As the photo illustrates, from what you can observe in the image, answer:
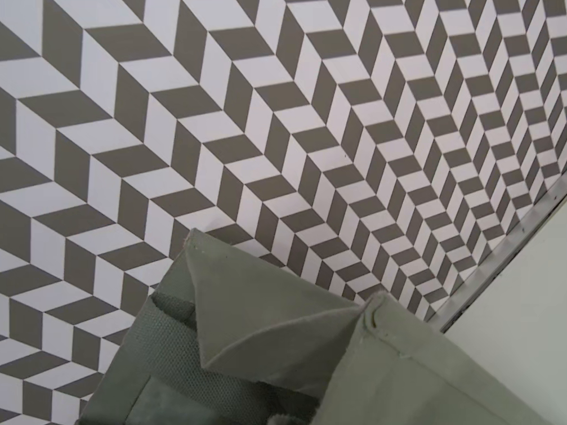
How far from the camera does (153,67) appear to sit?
9.41 inches

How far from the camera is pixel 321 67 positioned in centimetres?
27.0

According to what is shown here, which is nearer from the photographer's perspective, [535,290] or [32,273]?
[32,273]

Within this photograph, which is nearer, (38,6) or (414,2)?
(38,6)

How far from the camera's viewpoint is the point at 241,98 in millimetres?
262

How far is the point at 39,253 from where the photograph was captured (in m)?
0.26

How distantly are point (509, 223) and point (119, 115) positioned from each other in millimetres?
412

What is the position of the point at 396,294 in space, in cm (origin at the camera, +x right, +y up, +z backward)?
(12.5, -8.5, -39.6)

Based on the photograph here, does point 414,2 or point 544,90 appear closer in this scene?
point 414,2

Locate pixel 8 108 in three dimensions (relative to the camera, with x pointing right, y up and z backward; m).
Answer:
(-0.141, 0.049, -0.227)

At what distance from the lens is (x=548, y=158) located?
1.299 feet

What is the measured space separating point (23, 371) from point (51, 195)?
130mm

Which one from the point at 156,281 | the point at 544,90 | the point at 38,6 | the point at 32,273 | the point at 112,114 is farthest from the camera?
the point at 544,90

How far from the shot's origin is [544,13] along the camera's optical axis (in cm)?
31.2

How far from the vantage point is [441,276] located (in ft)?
1.35

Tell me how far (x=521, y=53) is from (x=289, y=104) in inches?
8.80

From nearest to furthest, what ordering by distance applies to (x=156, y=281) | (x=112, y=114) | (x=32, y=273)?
(x=112, y=114) < (x=32, y=273) < (x=156, y=281)

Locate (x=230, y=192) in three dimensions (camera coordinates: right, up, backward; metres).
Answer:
(-0.035, 0.012, -0.287)

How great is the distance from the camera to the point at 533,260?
387 millimetres

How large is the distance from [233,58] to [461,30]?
0.18 meters

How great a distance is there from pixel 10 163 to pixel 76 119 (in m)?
0.04

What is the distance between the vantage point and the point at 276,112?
27.3 centimetres

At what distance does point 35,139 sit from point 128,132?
0.150ft
